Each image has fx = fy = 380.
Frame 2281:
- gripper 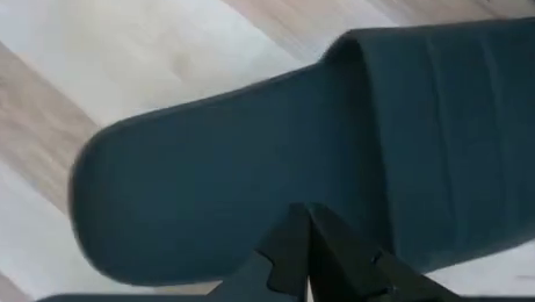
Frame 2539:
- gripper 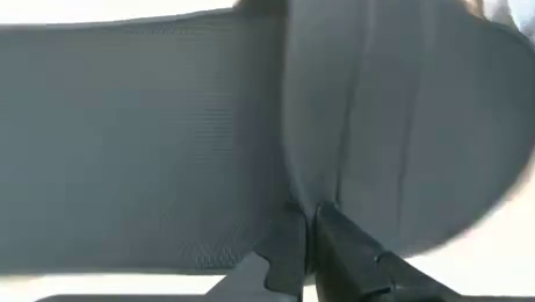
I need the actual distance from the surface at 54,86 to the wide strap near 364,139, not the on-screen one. 11.0 cm.
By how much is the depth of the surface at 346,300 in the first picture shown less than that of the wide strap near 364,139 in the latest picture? 6.3 cm.
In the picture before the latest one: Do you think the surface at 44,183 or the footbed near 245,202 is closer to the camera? The footbed near 245,202.
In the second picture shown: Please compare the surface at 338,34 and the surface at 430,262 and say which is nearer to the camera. The surface at 338,34.
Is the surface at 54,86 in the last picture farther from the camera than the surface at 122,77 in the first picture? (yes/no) No.
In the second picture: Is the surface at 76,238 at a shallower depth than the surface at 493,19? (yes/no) Yes.
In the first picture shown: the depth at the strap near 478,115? 12.6 cm.
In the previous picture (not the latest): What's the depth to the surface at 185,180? 15.9 cm.
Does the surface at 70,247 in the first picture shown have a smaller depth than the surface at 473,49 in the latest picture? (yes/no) No.
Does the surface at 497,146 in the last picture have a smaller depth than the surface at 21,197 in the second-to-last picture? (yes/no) Yes.
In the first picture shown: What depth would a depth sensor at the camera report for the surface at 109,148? 16.0 cm.
